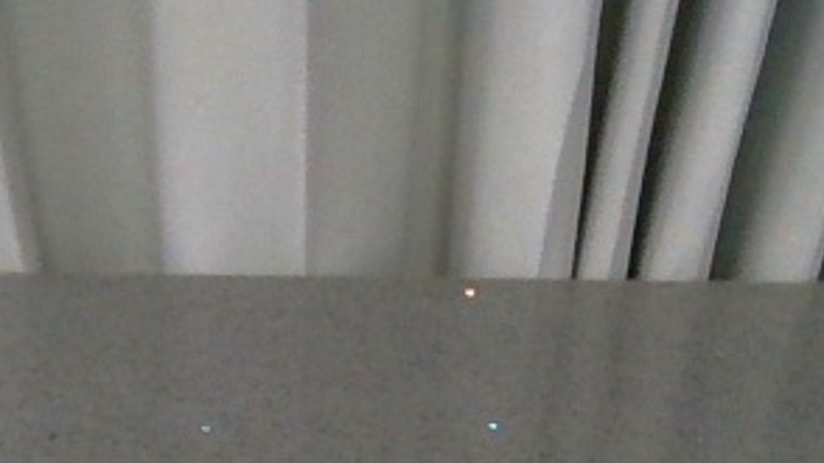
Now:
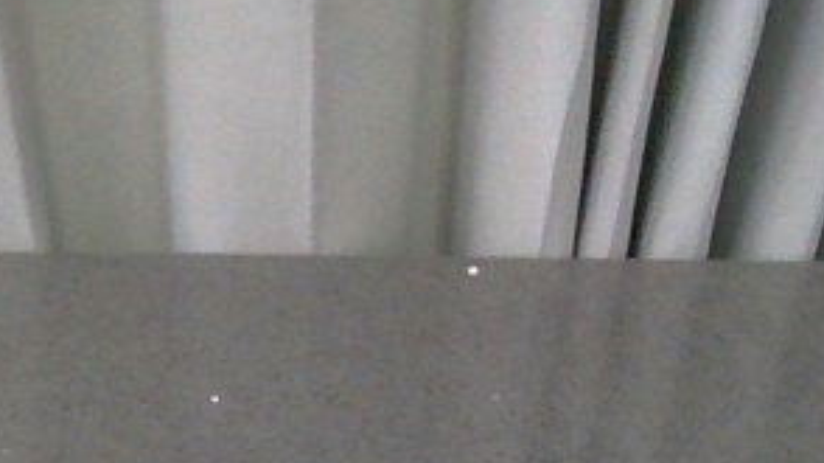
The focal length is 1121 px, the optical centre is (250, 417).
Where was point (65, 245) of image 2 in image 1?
[55, 266]
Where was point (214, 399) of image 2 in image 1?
[204, 429]
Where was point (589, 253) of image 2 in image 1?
[589, 275]
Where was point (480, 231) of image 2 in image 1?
[478, 252]
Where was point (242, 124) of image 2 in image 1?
[234, 145]
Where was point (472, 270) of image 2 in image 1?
[469, 292]
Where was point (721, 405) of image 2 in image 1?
[724, 434]
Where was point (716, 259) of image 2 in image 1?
[718, 281]
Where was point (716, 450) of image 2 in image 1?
out of view
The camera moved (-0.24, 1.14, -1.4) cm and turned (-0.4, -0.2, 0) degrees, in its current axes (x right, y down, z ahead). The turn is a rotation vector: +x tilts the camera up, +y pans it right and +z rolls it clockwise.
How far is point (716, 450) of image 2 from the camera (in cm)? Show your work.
In image 1: out of view, so can't triangulate
Estimated depth: about 53.5 cm
